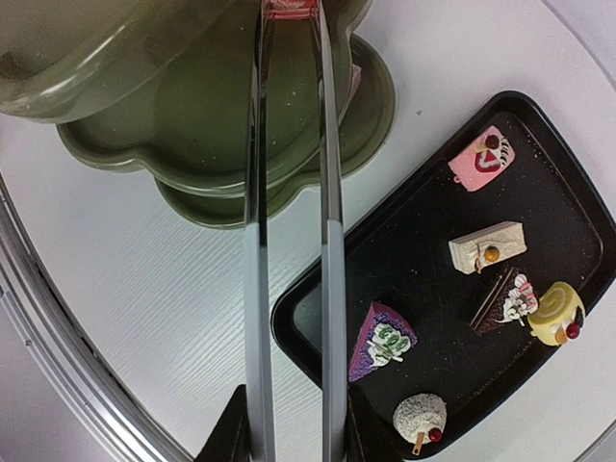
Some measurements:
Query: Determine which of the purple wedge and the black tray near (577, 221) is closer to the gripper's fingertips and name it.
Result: The purple wedge
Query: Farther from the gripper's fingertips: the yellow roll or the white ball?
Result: The yellow roll
